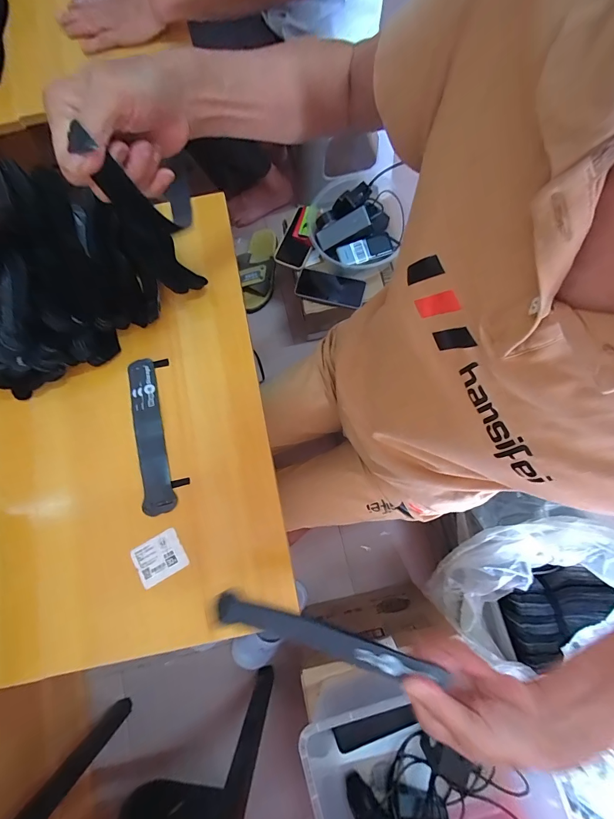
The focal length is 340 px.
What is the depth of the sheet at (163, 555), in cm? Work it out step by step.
Opposite edges: (136, 571), (182, 545)
Real size across the view ≈ 6.3 cm
Apparent size = √((182 − 136)² + (571 − 545)²) = 53 px
Distance from the camera = focal length × real size ÷ apparent size = 340 × 6.3 ÷ 53 = 40.4 cm
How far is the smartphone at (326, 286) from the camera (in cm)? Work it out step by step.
Opposite edges: (296, 282), (363, 297)
Real size across the view ≈ 16.5 cm
Apparent size = √((363 − 296)² + (297 − 282)²) = 69 px
Distance from the camera = focal length × real size ÷ apparent size = 340 × 16.5 ÷ 69 = 81.3 cm
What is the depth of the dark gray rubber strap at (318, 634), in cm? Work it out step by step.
Opposite edges: (215, 603), (451, 679)
Real size across the view ≈ 20.4 cm
Apparent size = √((451 − 215)² + (679 − 603)²) = 248 px
Distance from the camera = focal length × real size ÷ apparent size = 340 × 20.4 ÷ 248 = 28.0 cm
